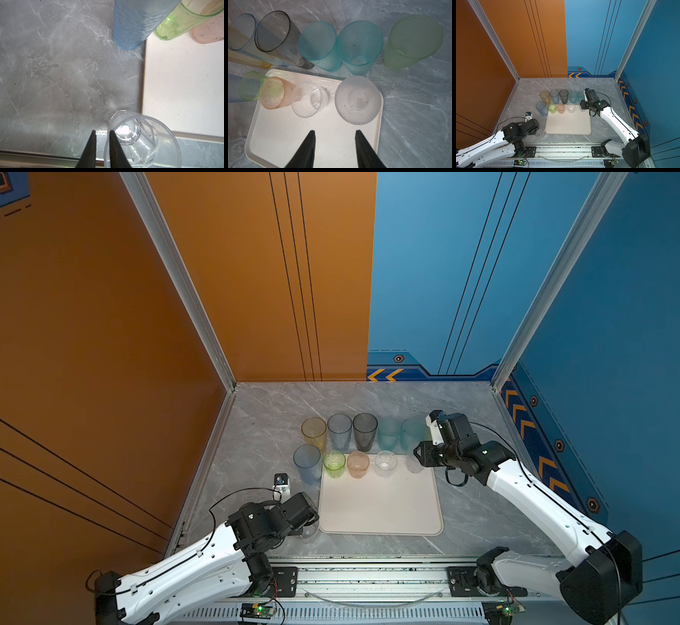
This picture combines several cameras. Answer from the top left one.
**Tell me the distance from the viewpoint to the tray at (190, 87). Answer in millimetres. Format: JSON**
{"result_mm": 192}

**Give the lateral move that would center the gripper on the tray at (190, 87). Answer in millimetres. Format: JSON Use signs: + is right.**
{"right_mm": 180}

